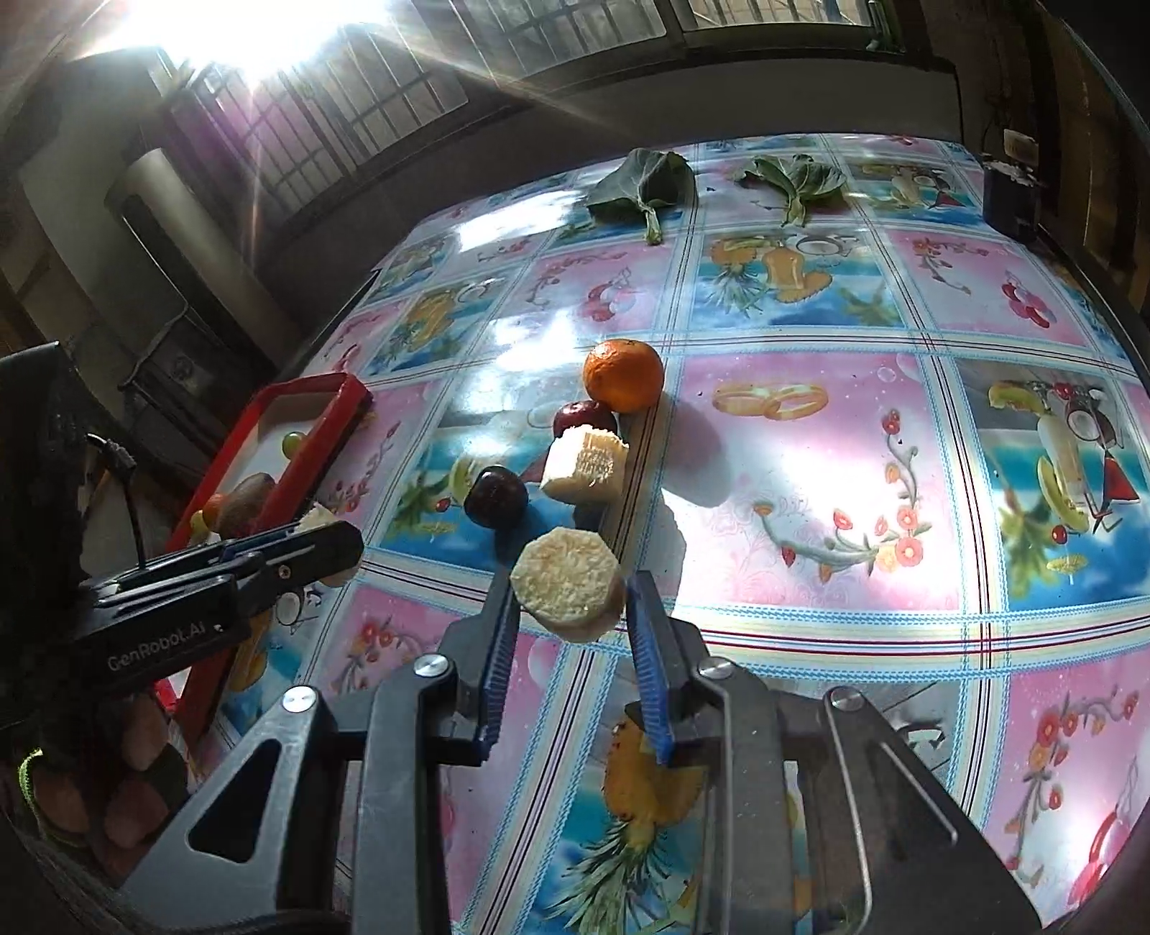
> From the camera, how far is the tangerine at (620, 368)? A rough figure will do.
Around 19 centimeters.
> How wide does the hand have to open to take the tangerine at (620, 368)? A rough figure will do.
Maybe 4 centimeters.
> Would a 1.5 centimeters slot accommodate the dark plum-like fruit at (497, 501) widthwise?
no
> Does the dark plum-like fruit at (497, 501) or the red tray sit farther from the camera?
The red tray is the more distant one.
